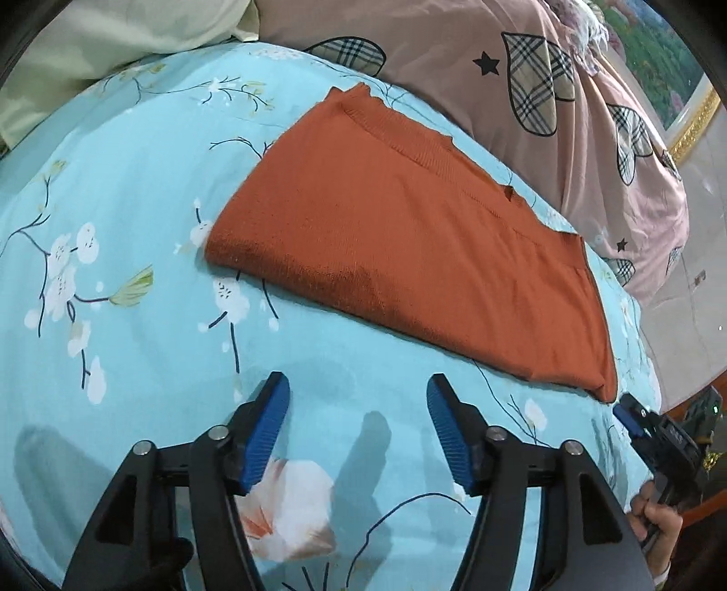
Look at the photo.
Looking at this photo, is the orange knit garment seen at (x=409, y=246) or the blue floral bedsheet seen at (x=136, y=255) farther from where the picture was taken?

That's the orange knit garment.

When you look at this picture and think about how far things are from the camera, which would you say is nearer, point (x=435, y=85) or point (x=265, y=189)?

Point (x=265, y=189) sits closer.

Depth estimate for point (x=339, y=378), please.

13.4 cm from the camera.

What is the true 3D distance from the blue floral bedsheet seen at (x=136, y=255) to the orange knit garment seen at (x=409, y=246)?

The distance is about 17.3 cm.

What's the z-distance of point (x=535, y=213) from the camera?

Maybe 42.4 cm.

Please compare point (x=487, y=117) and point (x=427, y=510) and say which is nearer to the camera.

Point (x=427, y=510) is the nearer one.

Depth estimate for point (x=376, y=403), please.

Maybe 13.5 cm.

